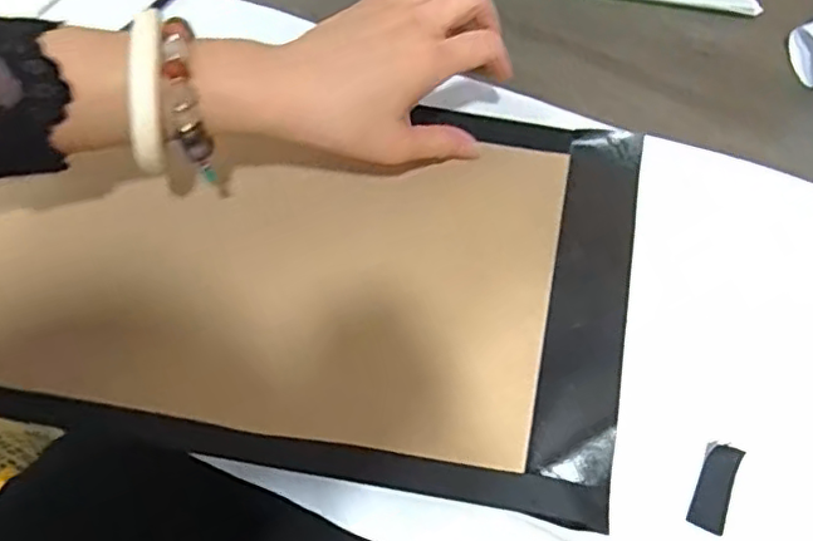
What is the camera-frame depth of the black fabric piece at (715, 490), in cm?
37.6
